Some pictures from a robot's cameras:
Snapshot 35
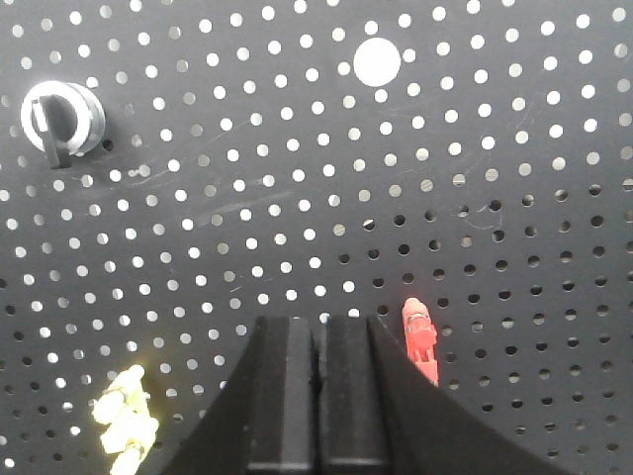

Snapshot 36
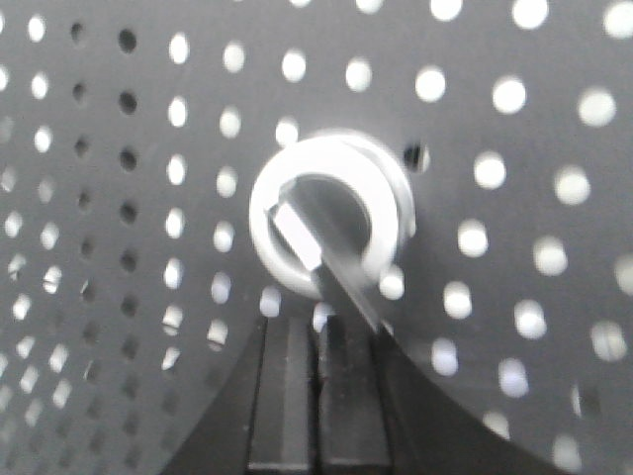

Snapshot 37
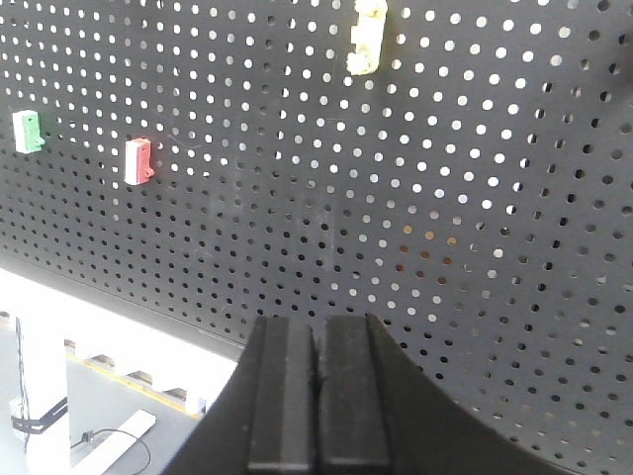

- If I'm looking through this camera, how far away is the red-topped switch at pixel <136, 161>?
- 16.1 inches
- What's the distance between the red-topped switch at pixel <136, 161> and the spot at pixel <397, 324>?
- 9.9 inches
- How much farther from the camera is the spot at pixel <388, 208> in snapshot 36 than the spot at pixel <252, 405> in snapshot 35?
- 1.4 inches
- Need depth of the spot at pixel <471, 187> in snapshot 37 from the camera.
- 13.0 inches
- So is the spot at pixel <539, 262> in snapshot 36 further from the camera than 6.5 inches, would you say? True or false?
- False
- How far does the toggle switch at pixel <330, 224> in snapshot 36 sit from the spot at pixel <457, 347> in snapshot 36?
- 1.9 inches
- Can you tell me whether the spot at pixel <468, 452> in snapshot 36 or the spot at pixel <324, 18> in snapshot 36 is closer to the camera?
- The spot at pixel <468, 452> in snapshot 36
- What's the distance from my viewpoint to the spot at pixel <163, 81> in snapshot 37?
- 15.5 inches
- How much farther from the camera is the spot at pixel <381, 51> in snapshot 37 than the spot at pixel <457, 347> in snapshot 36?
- 7.6 inches
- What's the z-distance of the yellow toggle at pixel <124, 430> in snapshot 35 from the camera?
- 10.1 inches
